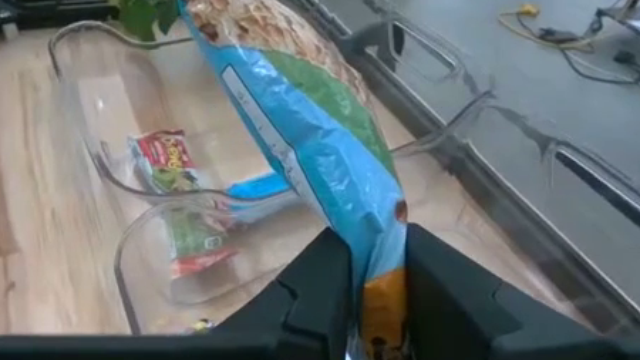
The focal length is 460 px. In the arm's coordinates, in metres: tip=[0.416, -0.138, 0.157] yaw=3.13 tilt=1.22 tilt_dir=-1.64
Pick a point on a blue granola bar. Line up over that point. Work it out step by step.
Blue granola bar: at (299, 115)
Going straight down, the gripper lands at: (372, 238)
Gap right in the image ≈ -0.021 m
Gap up in the image ≈ 0.009 m
Image right, in the arm's axes = (cos(yaw), sin(yaw)) = (cos(3.13), sin(3.13)) = (-1.000, 0.012)
Image up, in the arm's axes = (-sin(yaw), cos(yaw)) = (-0.012, -1.000)
Move = gap right * image right + gap up * image up = -0.021 * (-1.000, 0.012) + 0.009 * (-0.012, -1.000) = (0.021, -0.009) m
New position = tip + move = (0.416, -0.138) + (0.021, -0.009) = (0.437, -0.147) m
Length of the move = sqrt(0.021^2 + (-0.009)^2) = 0.023 m
Lined up before the move (within 0.02 m)? 0.023 >= 0.02, so no
